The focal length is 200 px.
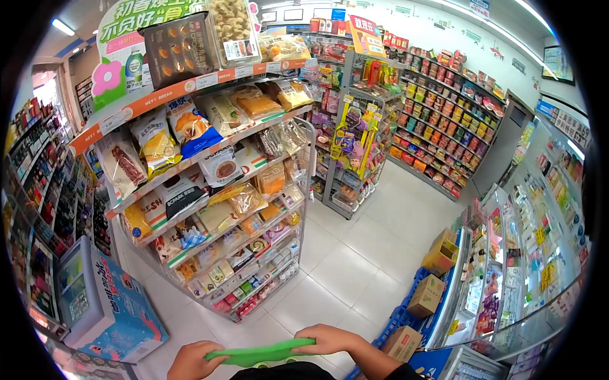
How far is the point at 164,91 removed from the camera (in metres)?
0.267

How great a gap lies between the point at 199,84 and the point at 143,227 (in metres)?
0.384

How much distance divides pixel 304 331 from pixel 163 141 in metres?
0.528

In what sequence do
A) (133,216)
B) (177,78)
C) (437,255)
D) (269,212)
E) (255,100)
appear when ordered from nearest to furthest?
(177,78) → (133,216) → (255,100) → (269,212) → (437,255)

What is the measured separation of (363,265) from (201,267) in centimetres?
164.1

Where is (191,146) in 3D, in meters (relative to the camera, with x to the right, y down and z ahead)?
(-0.252, -0.107, 0.397)

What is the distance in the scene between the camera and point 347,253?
1950 millimetres

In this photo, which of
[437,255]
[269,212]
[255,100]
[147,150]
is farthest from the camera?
[437,255]

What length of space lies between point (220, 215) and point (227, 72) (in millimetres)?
493

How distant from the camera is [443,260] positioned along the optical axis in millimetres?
1338

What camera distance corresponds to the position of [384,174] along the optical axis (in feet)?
7.992

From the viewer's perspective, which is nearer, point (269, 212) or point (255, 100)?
point (255, 100)

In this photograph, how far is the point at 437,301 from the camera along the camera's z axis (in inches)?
43.60

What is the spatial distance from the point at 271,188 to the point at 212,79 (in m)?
0.472

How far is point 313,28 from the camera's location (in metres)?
2.334

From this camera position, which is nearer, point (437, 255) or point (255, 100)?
point (255, 100)

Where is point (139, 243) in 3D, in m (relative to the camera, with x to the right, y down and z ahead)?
(-0.433, 0.140, 0.379)

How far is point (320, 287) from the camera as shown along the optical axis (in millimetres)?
1490

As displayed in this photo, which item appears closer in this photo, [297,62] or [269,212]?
[297,62]

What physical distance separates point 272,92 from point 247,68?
0.242 metres

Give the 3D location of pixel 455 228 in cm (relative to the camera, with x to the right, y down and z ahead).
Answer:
(201.9, 46.8, 189.9)

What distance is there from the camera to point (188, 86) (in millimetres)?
301

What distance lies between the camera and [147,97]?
248 millimetres
